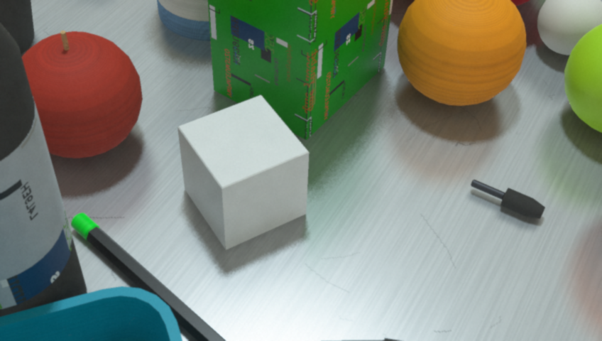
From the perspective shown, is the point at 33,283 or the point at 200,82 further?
the point at 200,82

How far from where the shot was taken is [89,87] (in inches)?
15.80

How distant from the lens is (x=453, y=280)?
0.394 metres

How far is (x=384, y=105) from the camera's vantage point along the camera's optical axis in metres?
0.476

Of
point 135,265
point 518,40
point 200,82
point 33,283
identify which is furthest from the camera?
point 200,82

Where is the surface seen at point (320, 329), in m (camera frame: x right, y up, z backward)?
(0.009, -0.071, -0.374)

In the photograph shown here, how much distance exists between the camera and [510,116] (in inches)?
18.59

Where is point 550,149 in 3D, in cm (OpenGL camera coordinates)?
(13.6, 1.1, -45.5)

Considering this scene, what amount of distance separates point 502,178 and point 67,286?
227 millimetres

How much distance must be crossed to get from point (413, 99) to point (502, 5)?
7.4 centimetres

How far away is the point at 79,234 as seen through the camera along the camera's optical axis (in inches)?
16.03

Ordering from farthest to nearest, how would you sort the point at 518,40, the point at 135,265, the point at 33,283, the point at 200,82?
the point at 200,82
the point at 518,40
the point at 135,265
the point at 33,283

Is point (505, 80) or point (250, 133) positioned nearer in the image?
point (250, 133)

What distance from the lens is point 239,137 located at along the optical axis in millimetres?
391

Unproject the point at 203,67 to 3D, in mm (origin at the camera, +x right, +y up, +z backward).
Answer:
(-58, 61, -495)

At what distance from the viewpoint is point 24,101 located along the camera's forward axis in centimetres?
28.5

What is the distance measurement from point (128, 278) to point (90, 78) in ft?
0.321

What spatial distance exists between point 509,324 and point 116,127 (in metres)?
0.211

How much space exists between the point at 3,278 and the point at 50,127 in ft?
0.347

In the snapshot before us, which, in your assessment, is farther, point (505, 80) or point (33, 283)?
point (505, 80)

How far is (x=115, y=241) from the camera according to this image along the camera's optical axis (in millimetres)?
398

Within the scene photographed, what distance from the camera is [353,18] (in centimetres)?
43.2

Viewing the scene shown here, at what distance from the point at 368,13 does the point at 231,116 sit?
10.1cm
